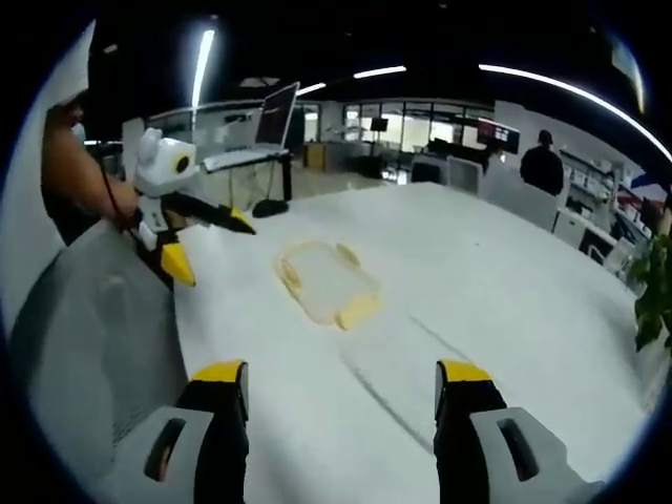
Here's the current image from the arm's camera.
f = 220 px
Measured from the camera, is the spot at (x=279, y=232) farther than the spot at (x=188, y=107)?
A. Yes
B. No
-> B.
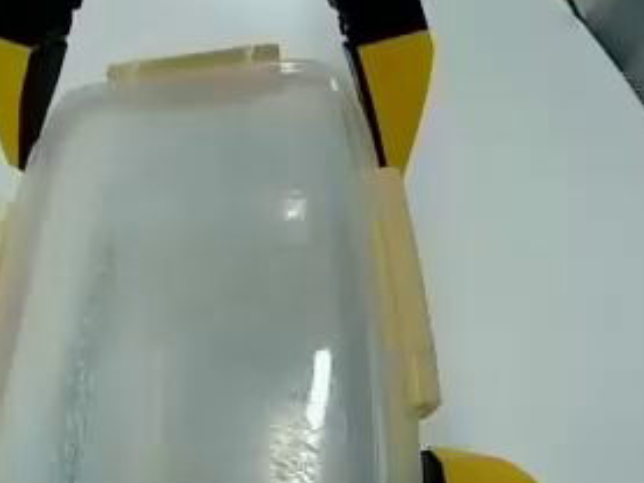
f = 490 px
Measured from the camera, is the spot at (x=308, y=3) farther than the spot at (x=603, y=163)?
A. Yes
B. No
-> A.
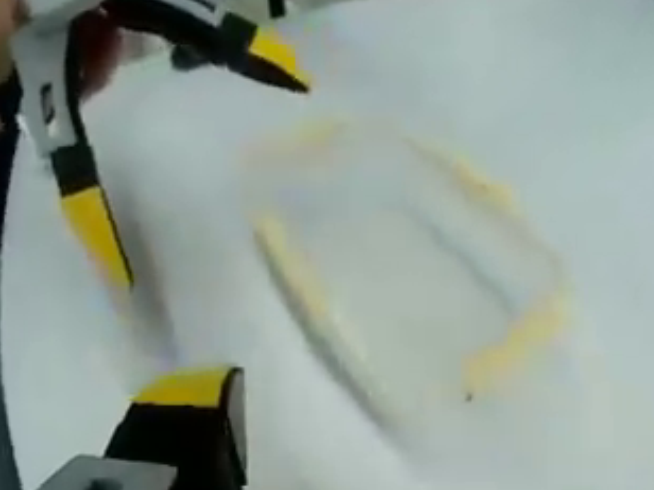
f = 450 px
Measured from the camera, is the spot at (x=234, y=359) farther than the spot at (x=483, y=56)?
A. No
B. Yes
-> A.
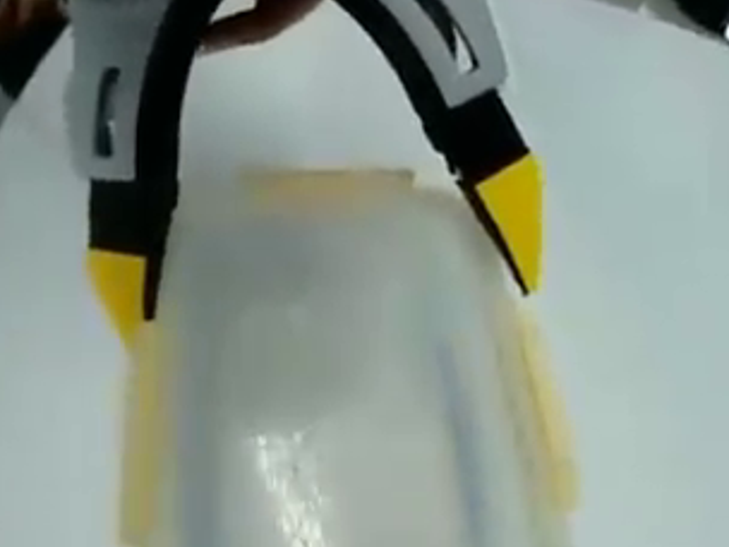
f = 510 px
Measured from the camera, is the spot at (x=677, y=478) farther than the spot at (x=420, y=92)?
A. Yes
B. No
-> A.
